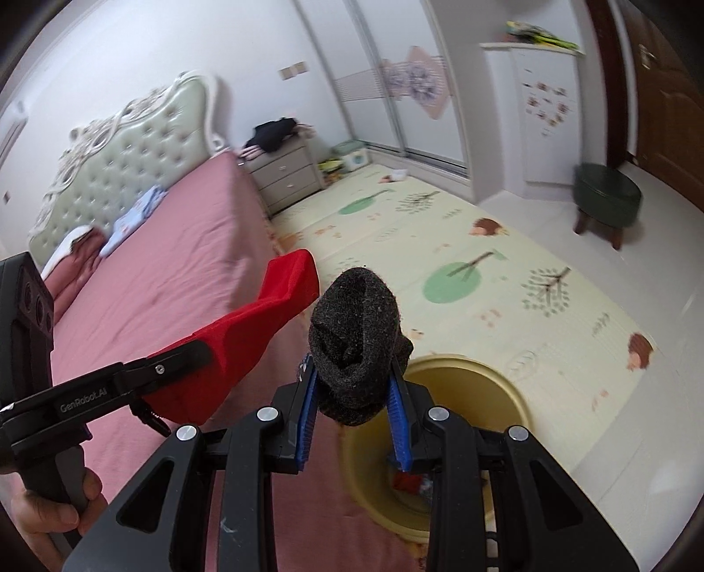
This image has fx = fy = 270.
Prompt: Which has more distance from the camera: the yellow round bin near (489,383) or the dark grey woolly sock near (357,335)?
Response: Farther: the yellow round bin

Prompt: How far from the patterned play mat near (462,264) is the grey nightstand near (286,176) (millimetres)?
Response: Just about 1213 mm.

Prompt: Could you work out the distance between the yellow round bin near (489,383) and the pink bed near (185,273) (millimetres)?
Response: approx 504 mm

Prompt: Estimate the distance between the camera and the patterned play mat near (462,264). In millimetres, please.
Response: That's 876 mm.

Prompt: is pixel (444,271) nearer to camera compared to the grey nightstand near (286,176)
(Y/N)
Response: Y

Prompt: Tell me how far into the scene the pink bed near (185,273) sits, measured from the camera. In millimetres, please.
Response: 366 mm or so.

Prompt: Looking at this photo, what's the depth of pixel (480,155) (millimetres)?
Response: Maybe 951 mm.

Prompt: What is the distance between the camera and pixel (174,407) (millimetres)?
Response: 127 mm or so.

